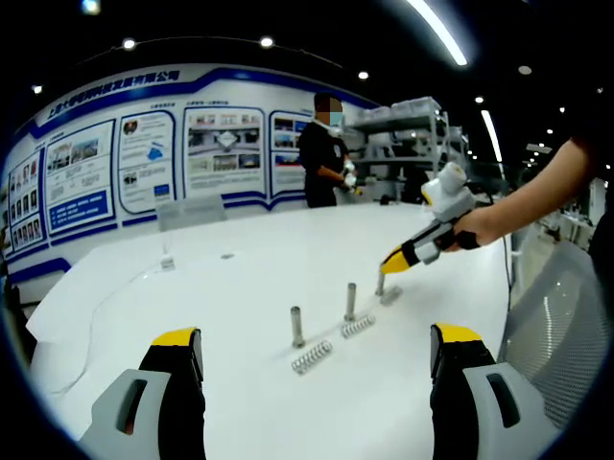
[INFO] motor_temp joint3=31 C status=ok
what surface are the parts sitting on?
a white tabletop

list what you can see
Metal pins, springs, yellow-tipped grippers, a person in a mask, wall posters, shelving and ceiling lights.

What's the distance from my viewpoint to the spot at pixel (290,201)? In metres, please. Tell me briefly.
About 2.59 m.

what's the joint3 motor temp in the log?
31 C

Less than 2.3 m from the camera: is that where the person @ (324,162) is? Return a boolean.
True

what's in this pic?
A fisheye view from a gripper camera shows someone's arm holding a yellow-tipped gripper tool over small metal parts, with a masked person standing in the background.

